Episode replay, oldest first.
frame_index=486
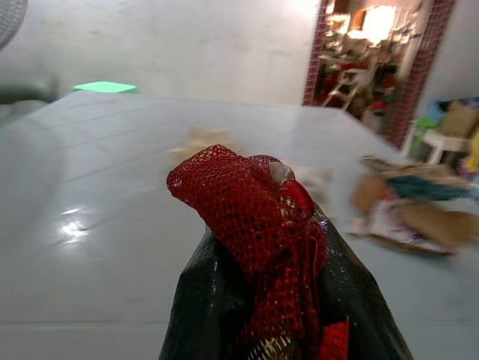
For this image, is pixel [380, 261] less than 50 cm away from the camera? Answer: yep
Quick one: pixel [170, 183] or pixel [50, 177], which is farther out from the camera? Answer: pixel [50, 177]
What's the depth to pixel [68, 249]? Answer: 27.1 cm
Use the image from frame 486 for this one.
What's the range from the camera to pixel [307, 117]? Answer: 86.7 cm
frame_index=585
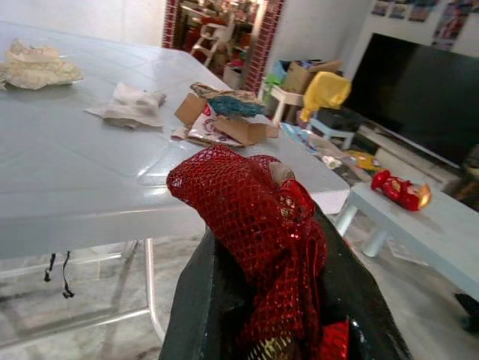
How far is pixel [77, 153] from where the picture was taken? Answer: 34.8 cm
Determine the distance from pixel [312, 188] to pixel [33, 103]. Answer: 40.2 cm
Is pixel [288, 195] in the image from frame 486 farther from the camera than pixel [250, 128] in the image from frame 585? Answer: nope
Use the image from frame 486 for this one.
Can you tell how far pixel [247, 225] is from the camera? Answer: 6.3 cm
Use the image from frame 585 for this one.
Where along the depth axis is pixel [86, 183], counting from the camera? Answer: 30.7 cm
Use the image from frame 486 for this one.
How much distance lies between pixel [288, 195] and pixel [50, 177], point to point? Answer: 40.0 cm
